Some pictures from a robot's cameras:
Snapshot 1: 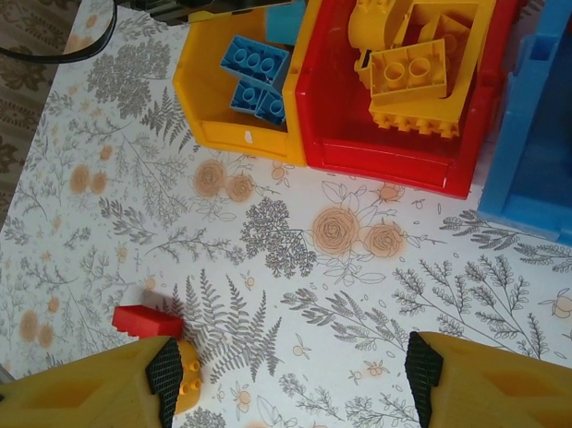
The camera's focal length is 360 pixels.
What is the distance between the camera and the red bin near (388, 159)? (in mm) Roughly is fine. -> 247 mm
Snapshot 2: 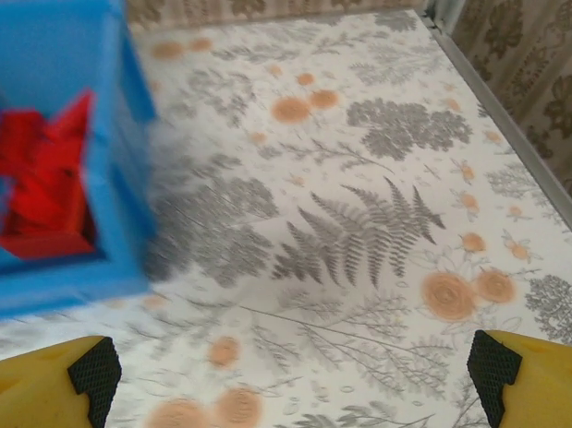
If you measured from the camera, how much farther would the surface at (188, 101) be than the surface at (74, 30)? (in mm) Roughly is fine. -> 83 mm
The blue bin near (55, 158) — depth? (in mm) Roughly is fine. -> 300 mm
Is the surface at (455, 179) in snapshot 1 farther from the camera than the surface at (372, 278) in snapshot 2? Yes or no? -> No
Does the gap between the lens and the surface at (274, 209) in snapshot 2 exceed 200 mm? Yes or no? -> Yes
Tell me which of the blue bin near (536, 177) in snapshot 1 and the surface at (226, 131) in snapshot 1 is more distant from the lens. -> The surface at (226, 131) in snapshot 1
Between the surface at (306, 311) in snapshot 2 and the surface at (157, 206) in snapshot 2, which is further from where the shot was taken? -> The surface at (157, 206) in snapshot 2
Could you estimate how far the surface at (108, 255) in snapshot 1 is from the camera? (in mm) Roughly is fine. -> 422 mm
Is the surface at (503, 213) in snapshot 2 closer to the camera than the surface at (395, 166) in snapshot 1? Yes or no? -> No
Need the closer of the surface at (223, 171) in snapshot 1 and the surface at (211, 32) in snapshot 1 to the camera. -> The surface at (211, 32) in snapshot 1
